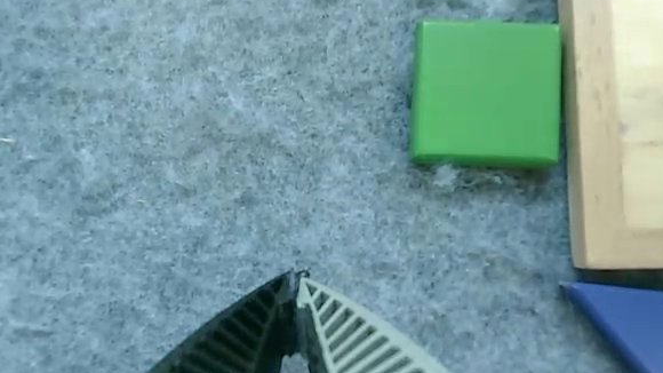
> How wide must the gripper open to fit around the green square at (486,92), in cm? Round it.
3 centimeters wide.
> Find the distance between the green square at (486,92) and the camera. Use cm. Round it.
The camera is 12 centimeters from the green square at (486,92).
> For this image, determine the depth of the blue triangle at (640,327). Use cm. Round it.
12 centimeters from the camera.
